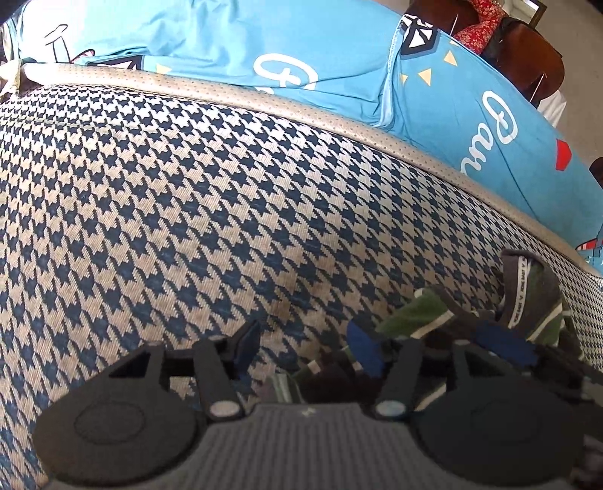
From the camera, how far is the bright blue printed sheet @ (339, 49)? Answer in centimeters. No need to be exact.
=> 26
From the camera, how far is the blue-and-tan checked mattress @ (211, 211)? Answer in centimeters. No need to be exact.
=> 21
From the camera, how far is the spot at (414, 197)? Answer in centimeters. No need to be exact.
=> 29
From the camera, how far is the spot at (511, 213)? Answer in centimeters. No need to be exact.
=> 36
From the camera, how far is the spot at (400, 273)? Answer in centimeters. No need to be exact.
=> 23
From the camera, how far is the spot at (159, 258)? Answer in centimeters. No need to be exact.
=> 18
